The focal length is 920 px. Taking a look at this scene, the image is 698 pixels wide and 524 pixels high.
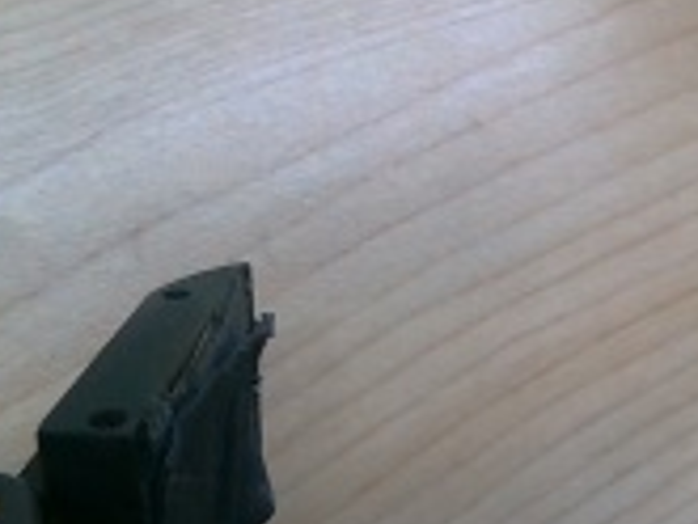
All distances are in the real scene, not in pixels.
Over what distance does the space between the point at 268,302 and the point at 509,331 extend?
3.7 centimetres

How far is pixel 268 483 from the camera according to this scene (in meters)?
0.123

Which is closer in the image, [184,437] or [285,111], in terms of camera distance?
[184,437]

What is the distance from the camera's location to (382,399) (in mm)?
131

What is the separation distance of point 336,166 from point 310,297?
0.064 feet

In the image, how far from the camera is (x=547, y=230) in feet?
0.467

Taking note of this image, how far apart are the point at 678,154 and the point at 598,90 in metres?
0.018

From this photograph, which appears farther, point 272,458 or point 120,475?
point 272,458

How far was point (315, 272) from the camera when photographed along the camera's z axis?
131 mm

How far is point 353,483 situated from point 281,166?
0.150ft

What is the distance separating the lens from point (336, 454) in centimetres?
12.7

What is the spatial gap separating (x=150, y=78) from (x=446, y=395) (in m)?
0.060

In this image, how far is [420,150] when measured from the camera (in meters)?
0.138

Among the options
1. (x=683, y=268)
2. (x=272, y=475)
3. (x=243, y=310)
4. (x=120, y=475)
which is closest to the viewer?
(x=120, y=475)

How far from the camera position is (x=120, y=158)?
0.413 feet

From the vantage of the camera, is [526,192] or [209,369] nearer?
[209,369]

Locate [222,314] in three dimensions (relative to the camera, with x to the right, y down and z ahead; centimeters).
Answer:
(-1.2, 0.5, 9.2)

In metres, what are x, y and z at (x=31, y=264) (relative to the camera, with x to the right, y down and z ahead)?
(-0.040, 0.001, 0.121)

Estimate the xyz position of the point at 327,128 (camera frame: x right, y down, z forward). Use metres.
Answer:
(-0.003, -0.019, 0.135)

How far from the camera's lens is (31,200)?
122mm

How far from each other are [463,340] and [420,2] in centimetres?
5.2

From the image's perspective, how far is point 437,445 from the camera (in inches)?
5.18

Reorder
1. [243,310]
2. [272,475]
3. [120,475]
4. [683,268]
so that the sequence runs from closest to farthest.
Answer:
1. [120,475]
2. [243,310]
3. [272,475]
4. [683,268]
